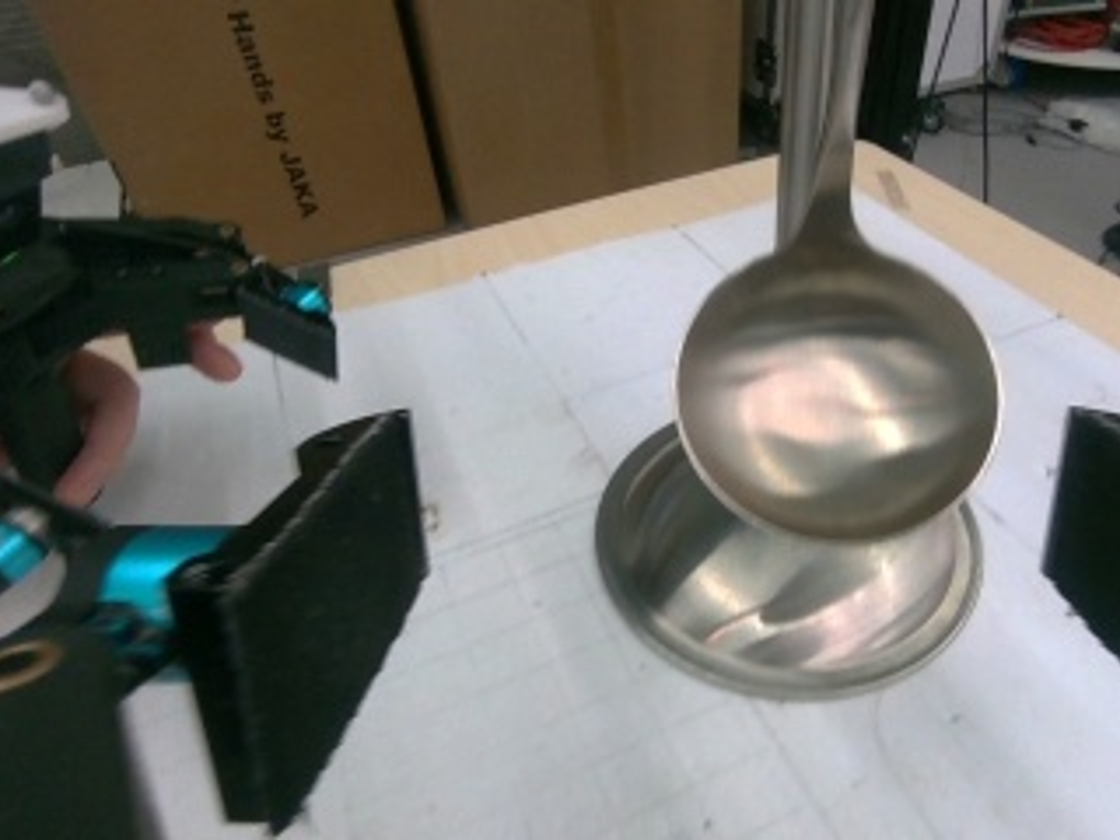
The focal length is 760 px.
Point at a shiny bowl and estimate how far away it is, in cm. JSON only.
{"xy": [796, 621], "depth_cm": 25.9}
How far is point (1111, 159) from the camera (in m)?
2.08
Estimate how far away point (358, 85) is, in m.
1.57
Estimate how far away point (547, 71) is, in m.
1.64
